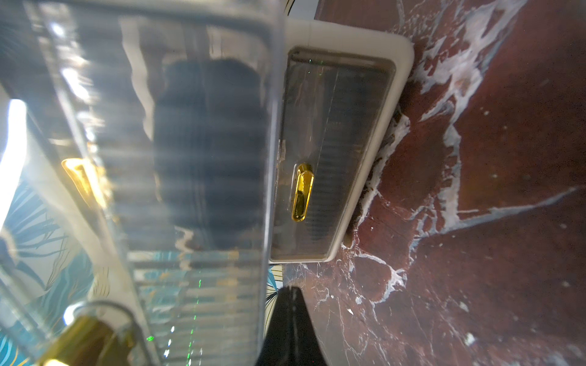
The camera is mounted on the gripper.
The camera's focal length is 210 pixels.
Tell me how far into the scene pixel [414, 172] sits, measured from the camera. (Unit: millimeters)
144 millimeters, roughly.
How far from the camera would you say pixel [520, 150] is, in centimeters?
Depth: 8.9 centimeters.
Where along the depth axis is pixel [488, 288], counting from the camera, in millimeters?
Roughly 102 millimeters from the viewpoint.
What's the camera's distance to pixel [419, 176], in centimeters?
Its depth is about 14.1 centimeters.
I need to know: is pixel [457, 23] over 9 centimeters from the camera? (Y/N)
Y
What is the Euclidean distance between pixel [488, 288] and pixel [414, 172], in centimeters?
Close to 7.0 centimeters.
